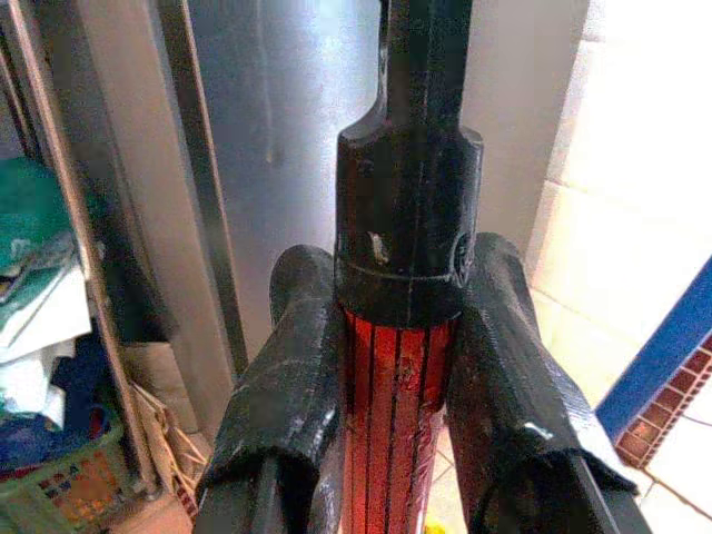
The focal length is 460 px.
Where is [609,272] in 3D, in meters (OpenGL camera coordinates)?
(0.456, -0.014, -0.824)

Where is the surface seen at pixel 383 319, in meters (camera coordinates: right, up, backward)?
(0.004, -0.009, -0.072)

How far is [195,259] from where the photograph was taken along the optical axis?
1.483 ft

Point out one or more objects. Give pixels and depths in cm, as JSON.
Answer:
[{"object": "red dustpan handle", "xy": [392, 384], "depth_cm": 7.9}]

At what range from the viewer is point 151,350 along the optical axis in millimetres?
757

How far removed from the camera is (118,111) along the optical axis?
468 millimetres

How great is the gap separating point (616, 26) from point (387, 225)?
826 millimetres

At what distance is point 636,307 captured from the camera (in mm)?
805

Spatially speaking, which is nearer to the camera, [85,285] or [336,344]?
[336,344]

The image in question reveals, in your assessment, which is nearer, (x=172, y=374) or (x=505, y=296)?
(x=505, y=296)

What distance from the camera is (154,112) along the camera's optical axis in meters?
0.39

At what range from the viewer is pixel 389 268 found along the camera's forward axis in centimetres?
6.8

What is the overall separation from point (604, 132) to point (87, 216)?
785 mm

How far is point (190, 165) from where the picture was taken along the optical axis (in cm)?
38.0

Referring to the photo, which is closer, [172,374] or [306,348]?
[306,348]

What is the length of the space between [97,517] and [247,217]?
64.6 cm

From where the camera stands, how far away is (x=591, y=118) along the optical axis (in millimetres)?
768
